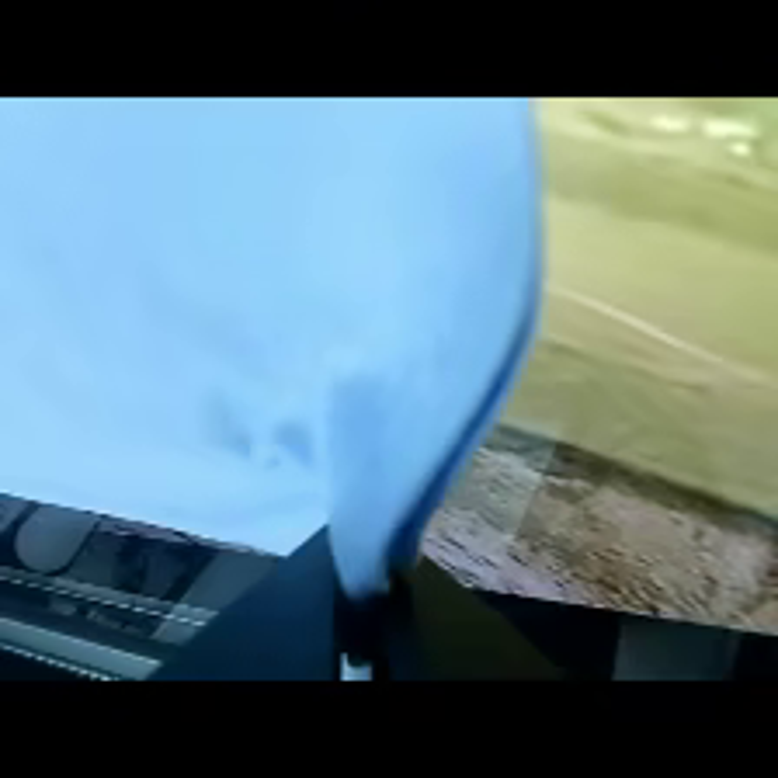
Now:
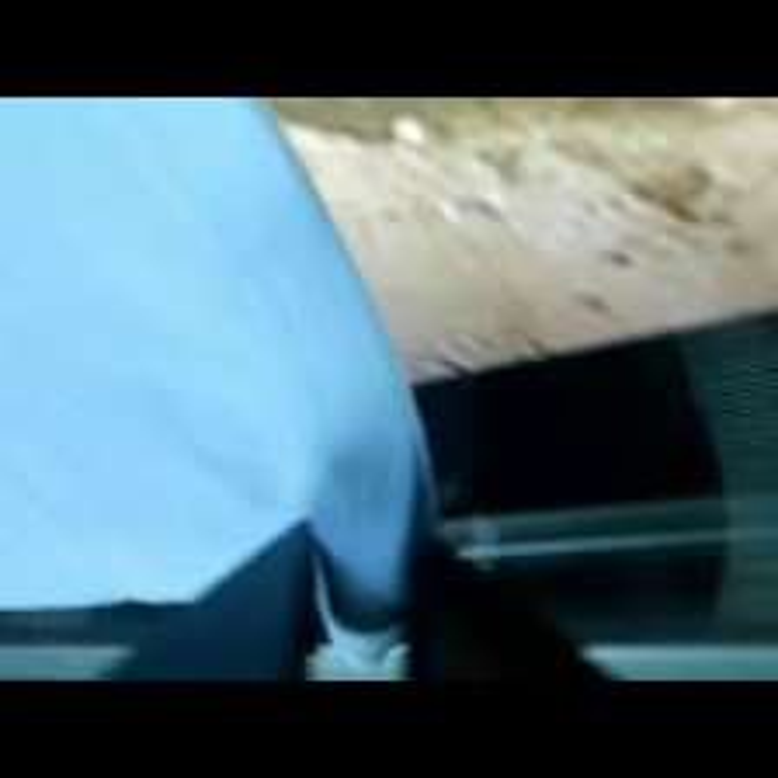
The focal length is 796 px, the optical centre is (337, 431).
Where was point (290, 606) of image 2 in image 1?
on the gripper
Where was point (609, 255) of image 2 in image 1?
out of view
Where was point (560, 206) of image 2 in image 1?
out of view
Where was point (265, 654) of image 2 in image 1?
on the gripper
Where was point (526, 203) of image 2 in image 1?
out of view
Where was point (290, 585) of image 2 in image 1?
on the gripper
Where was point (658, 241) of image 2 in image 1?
out of view
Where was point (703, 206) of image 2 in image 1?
out of view
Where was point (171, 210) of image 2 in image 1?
out of view
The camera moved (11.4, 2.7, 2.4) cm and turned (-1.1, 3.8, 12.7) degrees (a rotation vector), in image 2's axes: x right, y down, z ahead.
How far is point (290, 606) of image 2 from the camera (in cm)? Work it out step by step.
Same point in image 1: it moves with the camera, so can't triangulate
Depth by eye ≈ 12.8 cm
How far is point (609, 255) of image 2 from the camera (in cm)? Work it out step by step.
Same point in image 1: out of view, so can't triangulate
Depth by eye ≈ 12.7 cm
